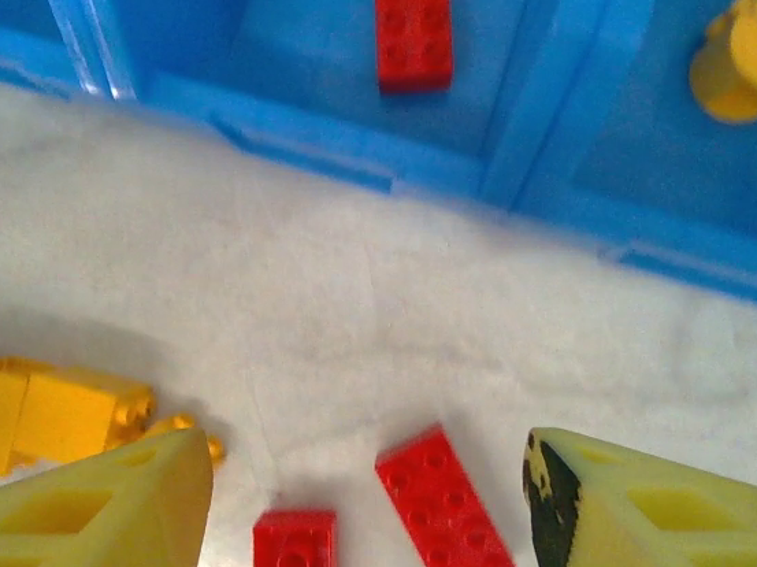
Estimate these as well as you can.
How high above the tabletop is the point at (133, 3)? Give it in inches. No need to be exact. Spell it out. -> Three inches.
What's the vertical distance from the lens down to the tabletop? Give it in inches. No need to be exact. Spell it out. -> Nine inches.
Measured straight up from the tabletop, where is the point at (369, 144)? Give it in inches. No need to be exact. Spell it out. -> Two inches.
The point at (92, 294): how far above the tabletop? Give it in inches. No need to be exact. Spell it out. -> Zero inches.
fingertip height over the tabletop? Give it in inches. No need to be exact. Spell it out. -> Six inches.
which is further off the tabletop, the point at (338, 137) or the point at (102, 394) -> The point at (338, 137).
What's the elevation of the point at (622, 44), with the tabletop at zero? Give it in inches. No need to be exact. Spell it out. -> Four inches.
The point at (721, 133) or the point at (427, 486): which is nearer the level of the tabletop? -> The point at (721, 133).
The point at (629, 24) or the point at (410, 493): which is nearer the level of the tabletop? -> The point at (410, 493).
